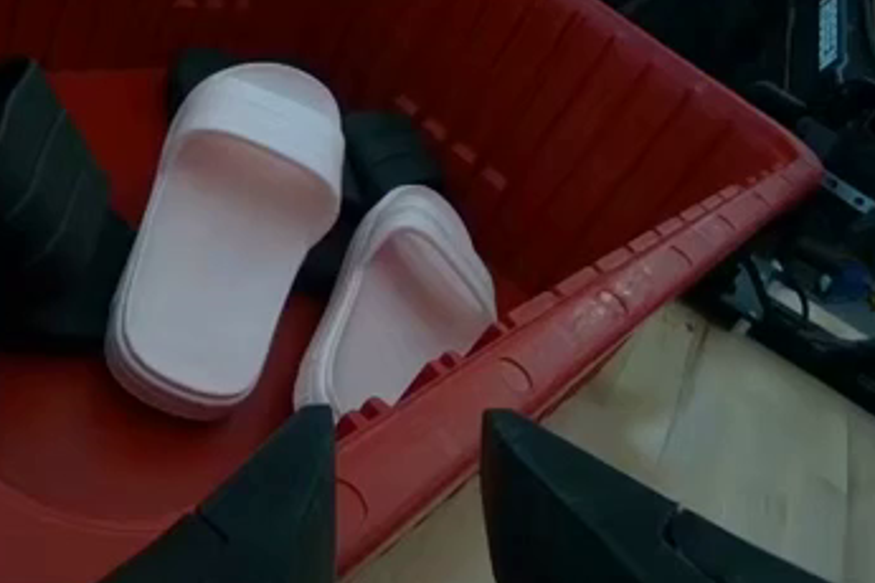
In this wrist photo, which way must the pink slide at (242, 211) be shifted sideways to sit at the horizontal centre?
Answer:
right
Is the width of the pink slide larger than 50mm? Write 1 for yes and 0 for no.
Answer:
1
